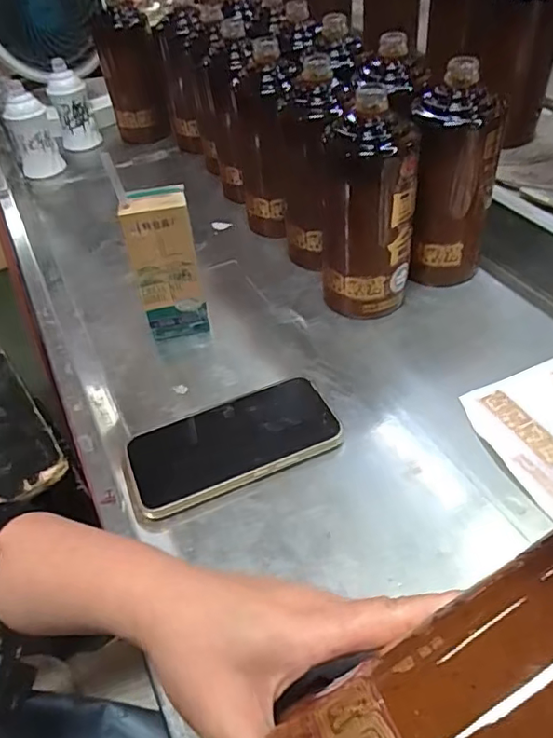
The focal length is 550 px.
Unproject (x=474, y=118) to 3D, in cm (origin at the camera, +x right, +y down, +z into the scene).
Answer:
(16.0, -20.2, 44.9)

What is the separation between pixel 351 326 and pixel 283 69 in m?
0.252

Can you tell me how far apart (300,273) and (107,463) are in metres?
0.284

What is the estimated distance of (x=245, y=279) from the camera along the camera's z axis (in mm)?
585

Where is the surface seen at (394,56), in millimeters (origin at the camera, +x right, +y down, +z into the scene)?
(107, -284, 504)

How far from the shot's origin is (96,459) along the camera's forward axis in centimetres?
42.2

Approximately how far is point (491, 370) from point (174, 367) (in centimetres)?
27.4

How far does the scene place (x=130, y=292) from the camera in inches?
22.64

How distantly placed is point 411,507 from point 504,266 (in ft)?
1.056

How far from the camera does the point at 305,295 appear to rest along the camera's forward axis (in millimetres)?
556

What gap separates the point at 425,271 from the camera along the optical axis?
54.7 centimetres

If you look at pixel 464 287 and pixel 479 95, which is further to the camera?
pixel 464 287

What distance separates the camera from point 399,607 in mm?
248

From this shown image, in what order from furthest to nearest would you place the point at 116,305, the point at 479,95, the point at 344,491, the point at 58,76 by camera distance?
the point at 58,76 > the point at 116,305 > the point at 479,95 > the point at 344,491

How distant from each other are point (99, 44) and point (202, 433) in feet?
2.134

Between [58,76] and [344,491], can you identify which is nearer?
[344,491]

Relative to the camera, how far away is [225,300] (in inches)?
22.06

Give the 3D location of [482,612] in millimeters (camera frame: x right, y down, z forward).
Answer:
(81, 95, 217)

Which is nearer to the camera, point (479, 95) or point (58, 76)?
point (479, 95)

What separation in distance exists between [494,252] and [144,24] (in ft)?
1.796

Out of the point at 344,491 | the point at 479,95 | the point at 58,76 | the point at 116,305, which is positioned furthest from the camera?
the point at 58,76

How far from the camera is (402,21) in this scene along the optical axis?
83.4 centimetres

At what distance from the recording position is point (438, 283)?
552 millimetres
